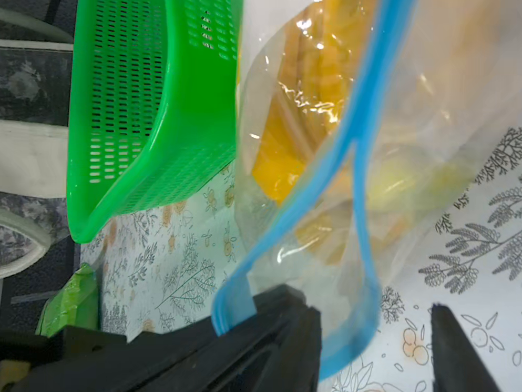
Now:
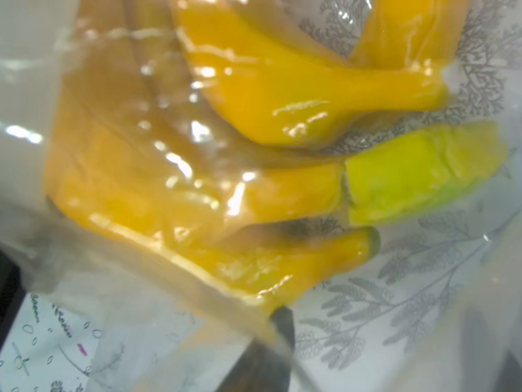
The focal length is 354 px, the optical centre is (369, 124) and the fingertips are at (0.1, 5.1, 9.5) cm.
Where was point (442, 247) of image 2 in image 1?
out of view
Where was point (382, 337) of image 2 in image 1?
[491, 268]
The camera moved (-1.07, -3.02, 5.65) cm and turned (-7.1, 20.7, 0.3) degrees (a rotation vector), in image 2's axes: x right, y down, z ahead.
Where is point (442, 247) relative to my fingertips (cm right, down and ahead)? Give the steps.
Same point in image 1: out of view, so can't triangulate
Depth ≈ 12.1 cm
Right of the camera ≈ 2.5 cm
Down from the camera ≈ 3.9 cm
From the fingertips = (right, down, depth) - fingertips = (2.5, 3.9, 12.1) - (0.1, 5.1, 9.5) = (2.4, -1.2, 2.6) cm
Would the fingertips close on that exact spot? no
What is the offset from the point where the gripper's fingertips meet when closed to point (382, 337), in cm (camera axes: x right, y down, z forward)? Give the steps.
Same point in image 1: (491, 268)
Lens distortion: small
Corrected for the turn = (491, 268) rotated by (7.1, -20.7, -0.3) degrees = (357, 212)
Parallax in y = 212 - 337 = -125 px
Pixels from centre = 212 - 124 = 88 px
Depth = (focal length · move down - pixels from centre · move ahead) / parallax = (354 · (-3.02) - 88 · 5.65) / (-125) = (-1069.08 - 497.2) / (-125) = -1566.28 / (-125) = 12.5 cm
Right of the camera ≈ 0.5 cm
Down from the camera ≈ 7.0 cm
From the fingertips = (right, down, depth) - fingertips = (0.5, 7.0, 12.5) - (0.1, 5.1, 9.5) = (0.4, 1.9, 3.0) cm
Would the fingertips close on that exact spot? no
